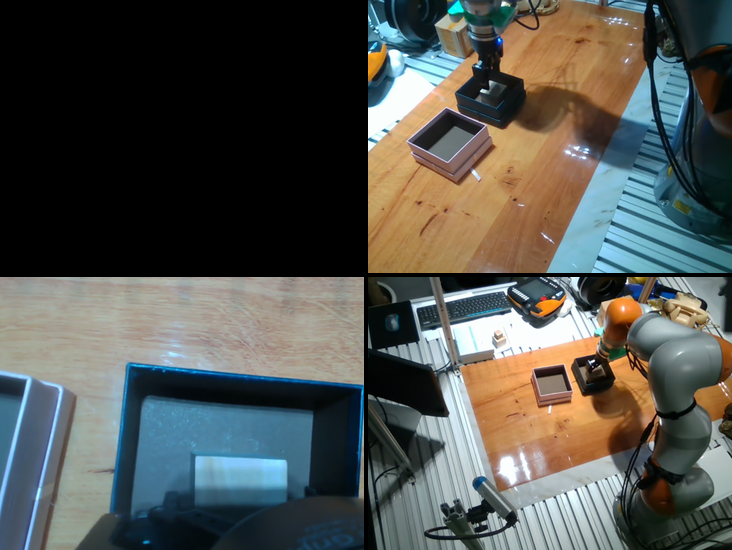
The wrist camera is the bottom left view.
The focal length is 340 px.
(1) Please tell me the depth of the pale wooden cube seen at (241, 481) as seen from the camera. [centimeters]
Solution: Approximately 21.0cm.
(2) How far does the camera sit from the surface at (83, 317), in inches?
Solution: Approximately 11.5in.
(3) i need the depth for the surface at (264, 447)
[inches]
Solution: Approximately 10.9in.
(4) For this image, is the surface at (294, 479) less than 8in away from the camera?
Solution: No.
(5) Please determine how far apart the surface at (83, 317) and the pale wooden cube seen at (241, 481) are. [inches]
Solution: Approximately 7.5in.
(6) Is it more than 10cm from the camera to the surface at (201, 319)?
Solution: Yes.
